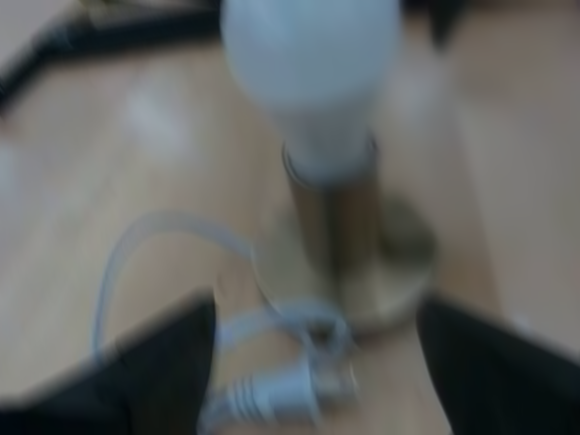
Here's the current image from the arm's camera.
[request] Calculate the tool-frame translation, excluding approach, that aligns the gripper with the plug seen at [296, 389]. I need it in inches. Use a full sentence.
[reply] In its own frame, the gripper should go toward the plug seen at [296, 389] by 0.1 in to the left and 2.5 in down.
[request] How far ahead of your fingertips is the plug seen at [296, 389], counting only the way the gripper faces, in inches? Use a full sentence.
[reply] Only counting the approach direction, the plug seen at [296, 389] is forward of the fingertip plane by 1.9 in.
